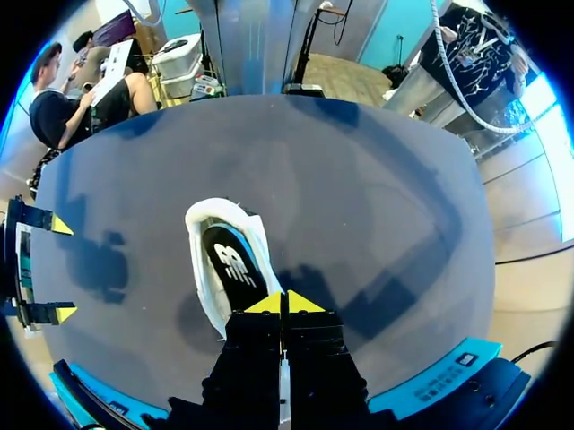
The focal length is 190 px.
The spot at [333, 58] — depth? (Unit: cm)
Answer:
Approx. 155.1 cm.
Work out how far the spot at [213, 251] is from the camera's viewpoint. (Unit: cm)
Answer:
Approx. 18.7 cm.
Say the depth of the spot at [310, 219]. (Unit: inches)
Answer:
Approx. 11.2 in.
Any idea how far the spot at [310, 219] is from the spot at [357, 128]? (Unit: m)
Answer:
Approx. 0.223 m.
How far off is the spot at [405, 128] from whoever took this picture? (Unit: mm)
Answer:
Approx. 364 mm.
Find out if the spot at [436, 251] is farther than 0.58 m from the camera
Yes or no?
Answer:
No.
